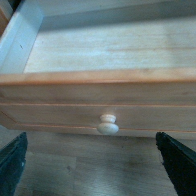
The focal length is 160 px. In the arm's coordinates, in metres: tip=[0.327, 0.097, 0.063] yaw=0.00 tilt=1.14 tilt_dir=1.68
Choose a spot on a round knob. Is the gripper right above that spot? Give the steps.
Round knob: at (107, 125)
Where the gripper would land: (114, 194)
Error right in the picture ≈ 0.010 m (as if seen from straight overhead; perspective puts the point's pixel left of the landing spot)
Error up in the picture ≈ 0.040 m
Picture right, in the arm's axes = (cos(yaw), sin(yaw)) = (cos(0.00), sin(0.00)) = (1.000, 0.000)
Picture up, in the arm's axes = (-sin(yaw), cos(yaw)) = (0.000, 1.000)
Move = error right × picture right + error up × picture up = 0.010 × (1.000, 0.000) + 0.040 × (0.000, 1.000) = (0.010, 0.040) m
New position = tip + move = (0.327, 0.097) + (0.010, 0.040) = (0.337, 0.137) m
Length of the move = √(0.010² + 0.040²) = 0.041 m
Lined up (within 0.02 m)? 0.041 ≥ 0.02, so no
